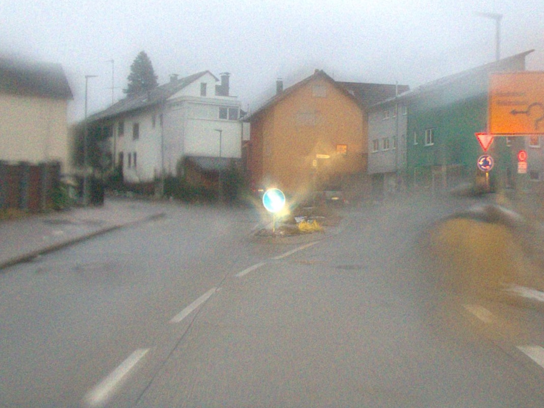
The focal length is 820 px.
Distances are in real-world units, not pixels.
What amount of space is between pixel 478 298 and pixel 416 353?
14.2 feet

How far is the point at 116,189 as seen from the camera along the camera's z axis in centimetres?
7166

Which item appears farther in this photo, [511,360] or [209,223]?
[209,223]

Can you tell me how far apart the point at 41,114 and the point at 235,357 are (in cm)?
3392

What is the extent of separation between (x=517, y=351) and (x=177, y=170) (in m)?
54.9

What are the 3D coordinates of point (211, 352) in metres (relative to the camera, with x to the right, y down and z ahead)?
(-0.55, 1.31, 7.71)

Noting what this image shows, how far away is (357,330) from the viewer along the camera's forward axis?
8.68 m

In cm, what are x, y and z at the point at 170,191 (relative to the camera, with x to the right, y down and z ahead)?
(-762, -89, 6230)

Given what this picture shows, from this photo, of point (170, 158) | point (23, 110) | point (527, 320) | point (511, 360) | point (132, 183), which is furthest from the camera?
point (132, 183)

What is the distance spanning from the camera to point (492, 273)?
39.9 ft

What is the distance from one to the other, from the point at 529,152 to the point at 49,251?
31.2 meters

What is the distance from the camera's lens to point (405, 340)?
8.26 meters

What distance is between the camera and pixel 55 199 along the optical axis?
108ft

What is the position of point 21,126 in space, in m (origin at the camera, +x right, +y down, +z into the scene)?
(-11.71, -3.48, 39.07)

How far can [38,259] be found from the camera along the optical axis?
16.6 m

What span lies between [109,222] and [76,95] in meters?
12.2

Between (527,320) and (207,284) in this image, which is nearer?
(527,320)

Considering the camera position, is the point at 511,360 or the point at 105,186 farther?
the point at 105,186

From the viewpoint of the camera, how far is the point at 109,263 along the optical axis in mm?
16338

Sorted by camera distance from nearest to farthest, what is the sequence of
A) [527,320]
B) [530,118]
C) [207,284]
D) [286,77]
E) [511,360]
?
1. [511,360]
2. [527,320]
3. [207,284]
4. [530,118]
5. [286,77]

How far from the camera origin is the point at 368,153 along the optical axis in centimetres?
7273

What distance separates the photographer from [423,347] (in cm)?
795

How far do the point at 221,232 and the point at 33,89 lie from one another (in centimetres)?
2110
